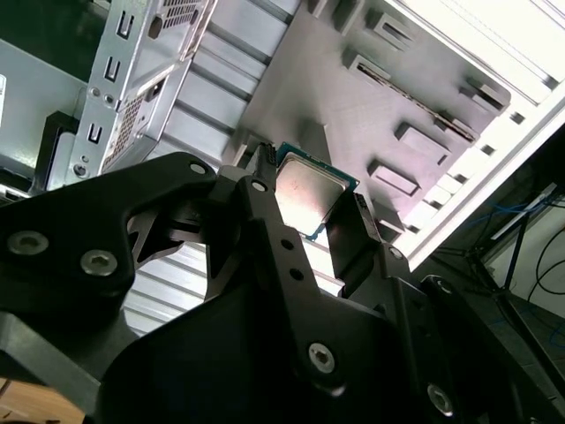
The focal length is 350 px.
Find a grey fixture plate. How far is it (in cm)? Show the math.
Position in the image: (306, 87)
Edge pixels: (279, 46), (465, 150)
Span in the image = √((465 − 279)² + (150 − 46)²) = 213 px
Real span ≈ 21.6 cm
Distance from the camera = focal length × real span ÷ span in the image = 350 × 21.6 ÷ 213 = 35.5 cm
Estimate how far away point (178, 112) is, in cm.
35.2
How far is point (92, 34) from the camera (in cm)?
29.2
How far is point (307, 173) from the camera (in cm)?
14.8
